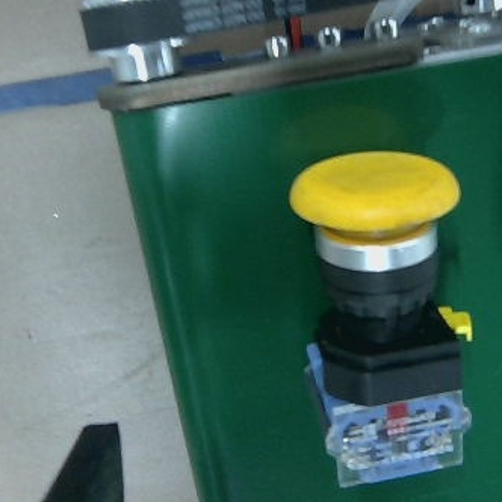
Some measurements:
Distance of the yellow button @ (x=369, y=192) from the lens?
Close to 0.162m.
